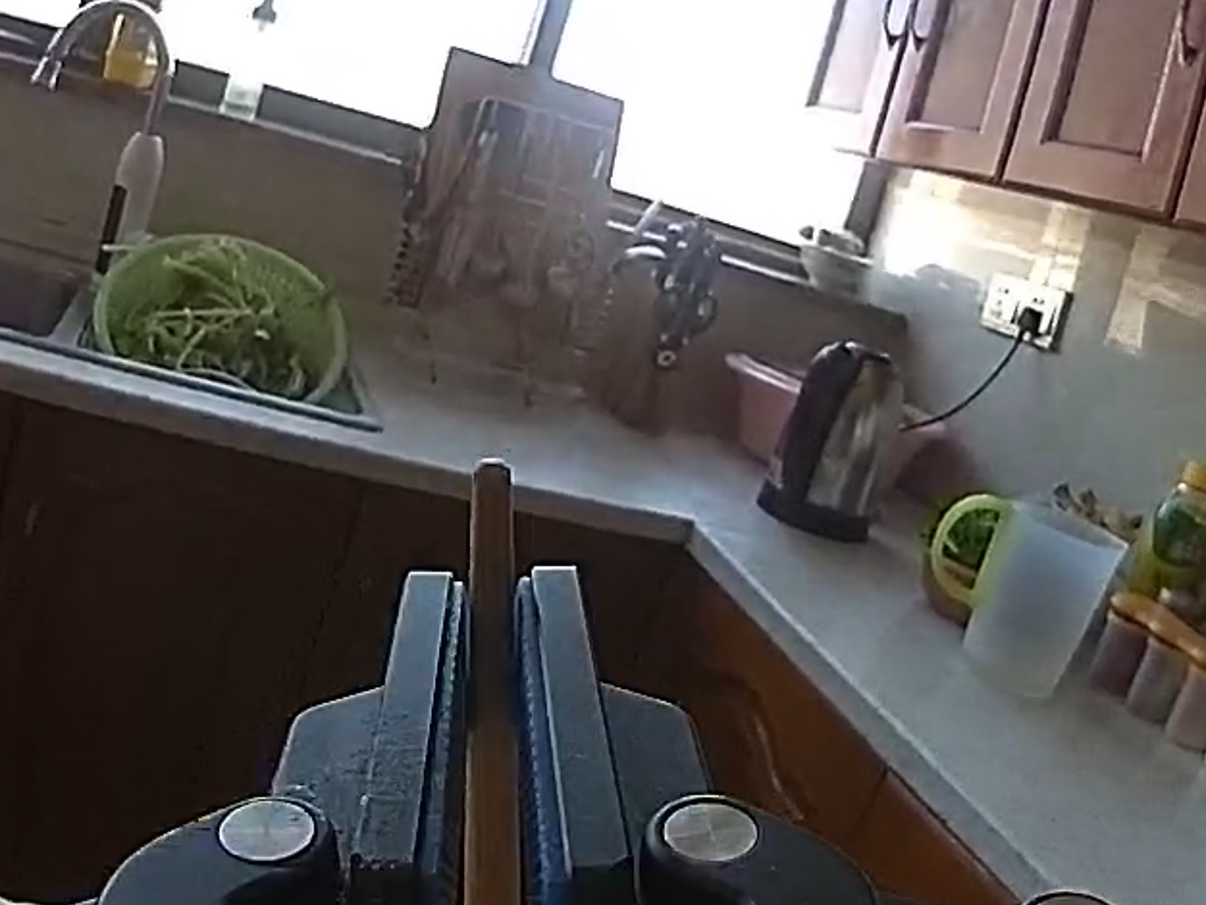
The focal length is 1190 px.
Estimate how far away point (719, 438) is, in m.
1.72
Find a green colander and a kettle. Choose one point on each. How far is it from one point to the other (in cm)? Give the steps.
Green colander: at (239, 310), depth ~ 141.0 cm
Kettle: at (838, 432), depth ~ 136.0 cm
Difference across the image ~ 72.7 cm
Depth difference = 141.0 - 136.0 = 5.0 cm
Total distance = sqrt(difference across the image**2 + depth difference**2) = sqrt(72.7**2 + 5.0**2) = 72.9 cm
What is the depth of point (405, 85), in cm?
185.6
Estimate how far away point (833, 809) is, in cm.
89.2
